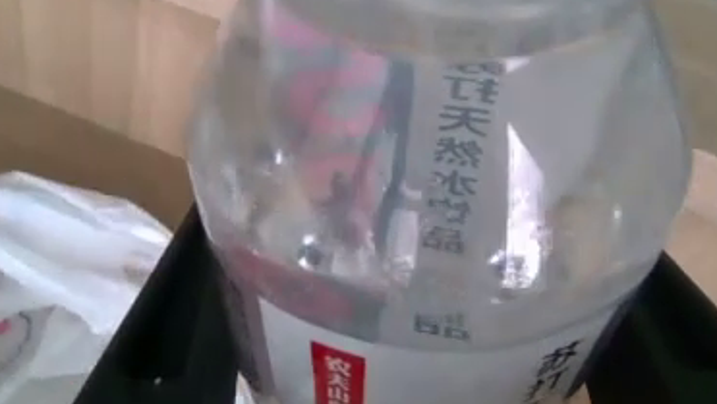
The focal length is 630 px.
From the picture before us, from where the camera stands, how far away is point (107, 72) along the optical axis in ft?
1.541

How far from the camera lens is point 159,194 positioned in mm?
491

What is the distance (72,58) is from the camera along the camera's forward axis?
1.544ft

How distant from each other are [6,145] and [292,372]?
0.471 m

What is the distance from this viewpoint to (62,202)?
327 millimetres

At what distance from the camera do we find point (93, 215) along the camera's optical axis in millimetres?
329

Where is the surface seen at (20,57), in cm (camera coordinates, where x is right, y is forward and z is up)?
(-26.3, 48.2, 11.3)

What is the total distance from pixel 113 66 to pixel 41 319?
19.4 centimetres

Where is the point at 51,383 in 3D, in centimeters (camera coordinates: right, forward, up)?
(-18.0, 36.0, -10.7)

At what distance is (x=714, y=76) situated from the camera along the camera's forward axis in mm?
297

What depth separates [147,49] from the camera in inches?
17.65

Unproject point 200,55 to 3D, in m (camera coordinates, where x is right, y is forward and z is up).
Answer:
(-0.111, 0.440, 0.103)

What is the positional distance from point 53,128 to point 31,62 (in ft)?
0.172

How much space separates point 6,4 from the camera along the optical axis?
1.493 feet

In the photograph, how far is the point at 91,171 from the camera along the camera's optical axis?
481mm

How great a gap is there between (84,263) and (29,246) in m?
0.028
